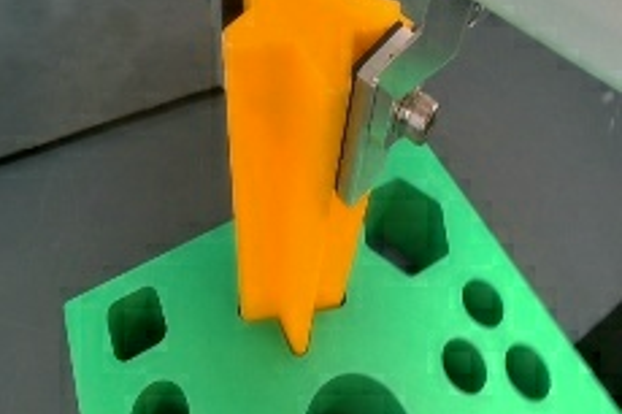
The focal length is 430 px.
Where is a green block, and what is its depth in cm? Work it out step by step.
Pixel: (477, 407)
Opposite edges: (71, 345), (569, 345)
Size in pixels = 569 - 71 = 498 px
Real size ~ 24.8 cm
Depth = focal length * real size / size in pixels = 430 * 24.8 / 498 = 21.4 cm
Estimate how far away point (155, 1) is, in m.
0.343
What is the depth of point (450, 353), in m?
0.218
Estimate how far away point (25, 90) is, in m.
0.321
